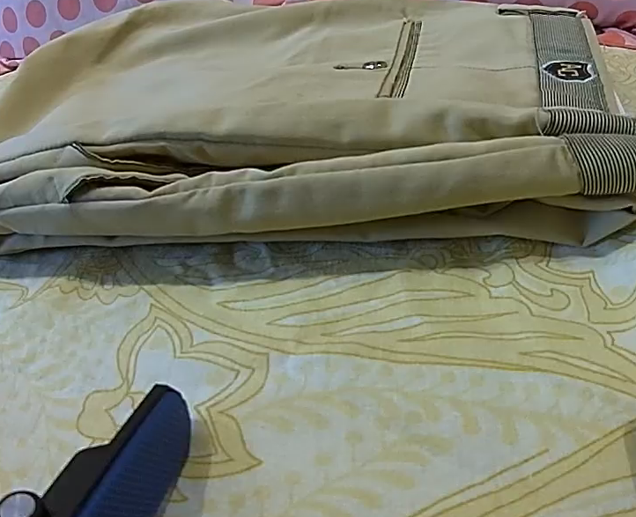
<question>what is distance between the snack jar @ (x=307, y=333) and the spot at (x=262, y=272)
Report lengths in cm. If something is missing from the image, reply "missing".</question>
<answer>missing</answer>
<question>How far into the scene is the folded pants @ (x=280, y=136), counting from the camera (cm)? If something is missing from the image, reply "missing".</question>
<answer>Looking through the camera, the folded pants @ (x=280, y=136) is about 15.9cm away.</answer>
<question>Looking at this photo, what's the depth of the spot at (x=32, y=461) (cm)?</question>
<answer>The range from the camera to the spot at (x=32, y=461) is 11.4cm.</answer>
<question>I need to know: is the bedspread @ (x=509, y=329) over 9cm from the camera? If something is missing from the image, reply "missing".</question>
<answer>yes</answer>
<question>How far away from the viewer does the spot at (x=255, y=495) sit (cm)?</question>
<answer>Looking through the camera, the spot at (x=255, y=495) is about 10.4cm away.</answer>
